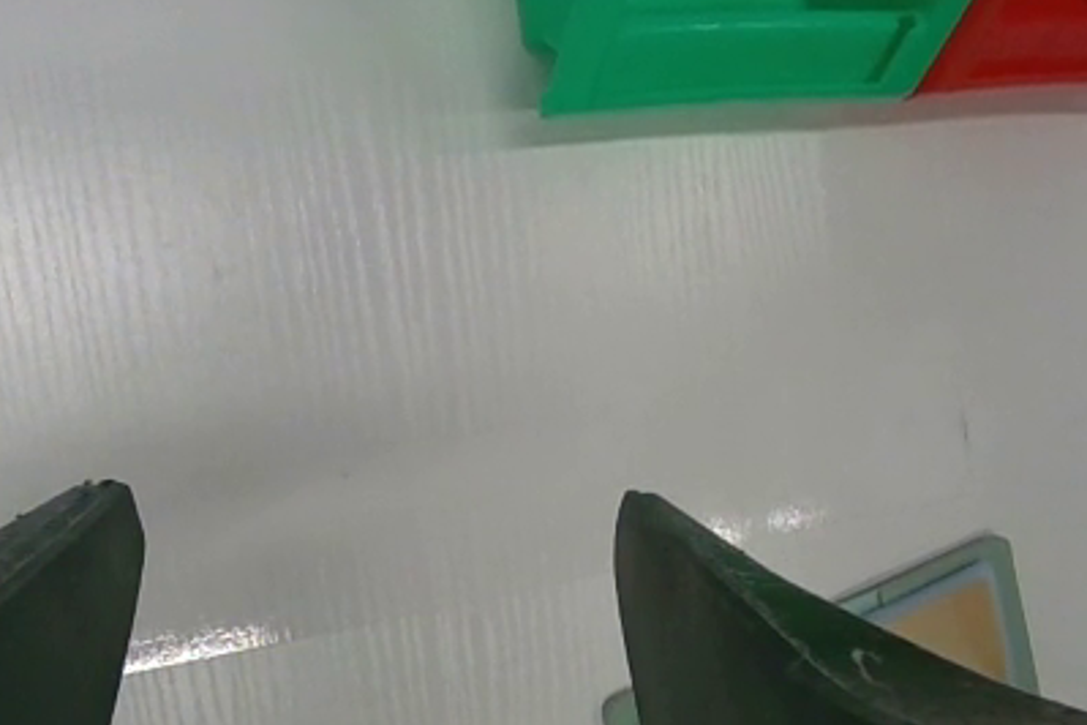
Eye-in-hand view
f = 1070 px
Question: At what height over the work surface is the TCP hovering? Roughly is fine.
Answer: 13 centimetres.

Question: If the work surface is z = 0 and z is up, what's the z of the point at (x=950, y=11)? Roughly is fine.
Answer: 5 centimetres.

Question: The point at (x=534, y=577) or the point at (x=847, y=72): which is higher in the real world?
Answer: The point at (x=847, y=72).

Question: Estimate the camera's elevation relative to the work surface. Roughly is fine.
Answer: 28 centimetres.

